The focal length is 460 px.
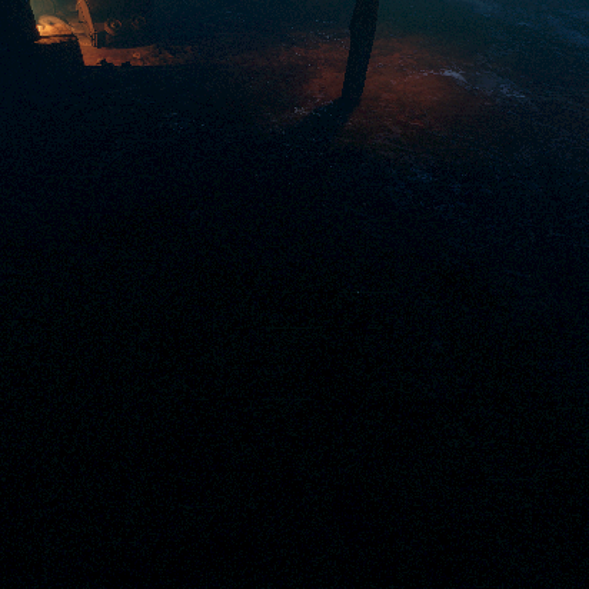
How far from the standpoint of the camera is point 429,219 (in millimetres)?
6604

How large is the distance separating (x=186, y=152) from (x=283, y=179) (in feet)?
6.02

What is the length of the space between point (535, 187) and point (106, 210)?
6590 millimetres

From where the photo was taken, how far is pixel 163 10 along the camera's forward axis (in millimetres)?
11484

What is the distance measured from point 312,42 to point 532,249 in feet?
25.4

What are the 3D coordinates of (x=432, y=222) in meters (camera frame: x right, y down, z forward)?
(1.96, -1.09, 6.55)

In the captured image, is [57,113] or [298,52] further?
[298,52]

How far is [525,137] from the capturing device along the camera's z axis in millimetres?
8342

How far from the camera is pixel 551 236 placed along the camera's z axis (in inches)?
259

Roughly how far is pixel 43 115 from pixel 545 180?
28.6 ft

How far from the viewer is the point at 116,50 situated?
990 cm

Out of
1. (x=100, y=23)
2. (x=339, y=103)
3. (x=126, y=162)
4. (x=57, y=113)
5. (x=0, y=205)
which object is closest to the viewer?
(x=0, y=205)

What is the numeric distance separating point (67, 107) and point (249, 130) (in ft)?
10.9

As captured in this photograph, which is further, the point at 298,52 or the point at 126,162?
the point at 298,52

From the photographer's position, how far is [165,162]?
712cm

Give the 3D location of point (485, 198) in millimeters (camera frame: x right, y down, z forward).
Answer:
(2933, -1546, 7058)

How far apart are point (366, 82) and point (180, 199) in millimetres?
5426

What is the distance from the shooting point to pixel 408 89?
30.8 ft

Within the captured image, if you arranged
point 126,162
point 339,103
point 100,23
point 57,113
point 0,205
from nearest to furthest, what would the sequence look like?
point 0,205
point 126,162
point 57,113
point 339,103
point 100,23

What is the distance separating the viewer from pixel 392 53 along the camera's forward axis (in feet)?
35.0

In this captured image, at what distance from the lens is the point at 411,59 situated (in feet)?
34.4

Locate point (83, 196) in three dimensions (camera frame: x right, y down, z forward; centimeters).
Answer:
(-303, -144, 635)

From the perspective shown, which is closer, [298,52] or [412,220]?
[412,220]
